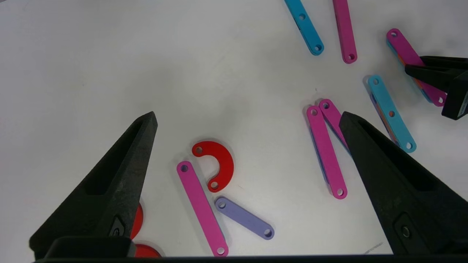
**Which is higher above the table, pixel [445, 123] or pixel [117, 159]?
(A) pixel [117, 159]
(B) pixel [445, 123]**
(A) pixel [117, 159]

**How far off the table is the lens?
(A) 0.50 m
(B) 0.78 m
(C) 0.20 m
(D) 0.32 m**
(D) 0.32 m

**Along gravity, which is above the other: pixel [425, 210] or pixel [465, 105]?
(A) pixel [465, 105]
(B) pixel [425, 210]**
(B) pixel [425, 210]

